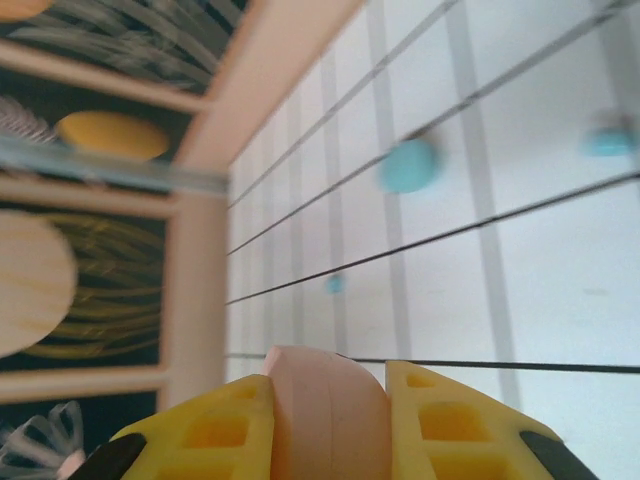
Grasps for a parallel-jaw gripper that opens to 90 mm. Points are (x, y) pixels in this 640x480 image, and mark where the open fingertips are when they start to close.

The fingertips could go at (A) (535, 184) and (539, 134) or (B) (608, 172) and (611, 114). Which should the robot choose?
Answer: B

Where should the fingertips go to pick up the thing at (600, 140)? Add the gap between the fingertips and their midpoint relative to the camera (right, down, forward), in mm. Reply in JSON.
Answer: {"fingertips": [[605, 115], [614, 174]], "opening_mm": 36, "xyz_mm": [163, -56, 219]}

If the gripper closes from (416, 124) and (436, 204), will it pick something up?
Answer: Yes

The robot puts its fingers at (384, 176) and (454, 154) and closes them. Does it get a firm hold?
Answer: Yes

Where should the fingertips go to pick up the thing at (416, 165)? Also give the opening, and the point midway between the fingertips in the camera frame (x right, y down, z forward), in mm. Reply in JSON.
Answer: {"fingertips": [[413, 137], [417, 203]], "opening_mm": 62, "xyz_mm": [85, -65, 349]}

